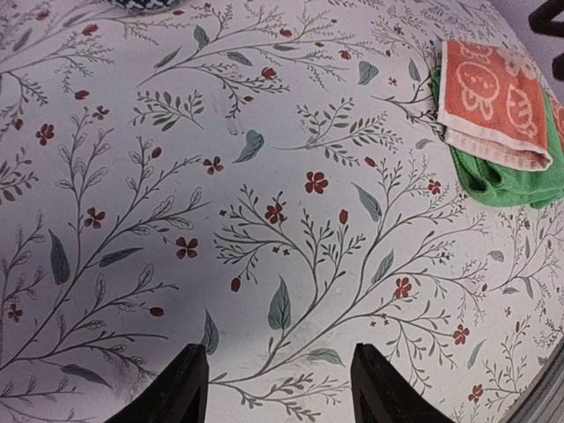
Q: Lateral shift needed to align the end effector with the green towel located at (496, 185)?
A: 7.5 in to the right.
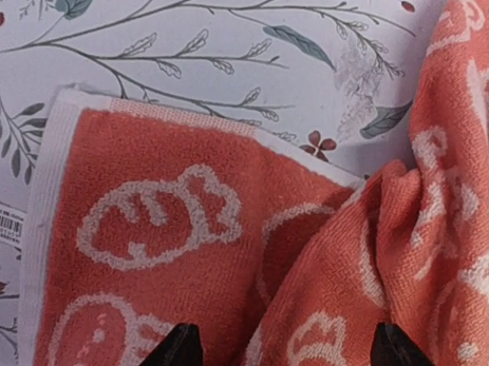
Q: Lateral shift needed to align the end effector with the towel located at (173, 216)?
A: 1.7 in to the left.
